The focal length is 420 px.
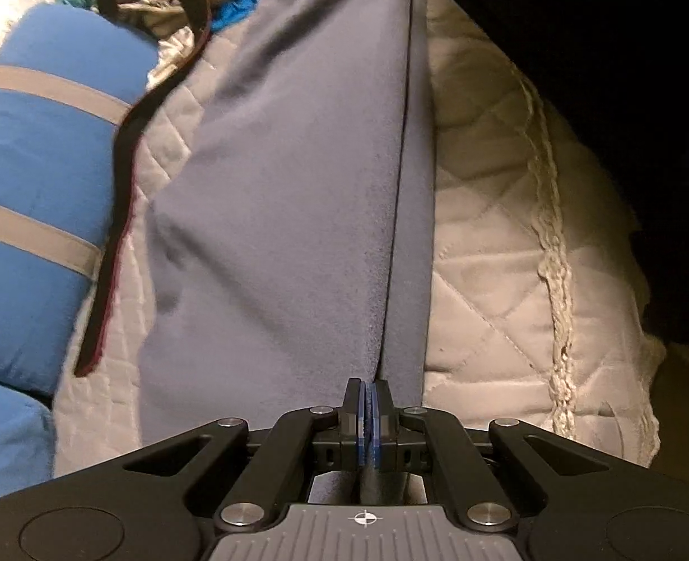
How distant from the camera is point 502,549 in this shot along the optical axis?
0.158 ft

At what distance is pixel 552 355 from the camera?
0.499 ft

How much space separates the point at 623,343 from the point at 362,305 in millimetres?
118

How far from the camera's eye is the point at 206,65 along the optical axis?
49.7 cm

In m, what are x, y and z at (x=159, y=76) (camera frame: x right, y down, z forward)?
(-0.280, -0.306, 0.530)

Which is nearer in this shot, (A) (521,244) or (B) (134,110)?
(A) (521,244)

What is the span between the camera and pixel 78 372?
0.407 m

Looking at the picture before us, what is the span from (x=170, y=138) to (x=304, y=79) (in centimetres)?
26.6

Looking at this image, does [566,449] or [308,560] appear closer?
[308,560]

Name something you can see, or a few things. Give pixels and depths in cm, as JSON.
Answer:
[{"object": "black strap", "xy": [116, 208], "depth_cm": 47.7}, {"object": "white quilted bedcover", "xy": [485, 231], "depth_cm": 18.8}]

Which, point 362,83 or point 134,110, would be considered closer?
point 362,83

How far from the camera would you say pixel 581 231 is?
0.165 metres

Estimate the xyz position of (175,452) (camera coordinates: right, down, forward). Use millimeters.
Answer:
(-37, 37, 80)

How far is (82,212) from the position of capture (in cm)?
48.0

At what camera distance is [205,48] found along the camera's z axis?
0.538 meters

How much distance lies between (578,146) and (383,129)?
0.104 metres

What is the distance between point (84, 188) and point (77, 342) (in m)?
0.206

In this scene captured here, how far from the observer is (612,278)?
0.507ft
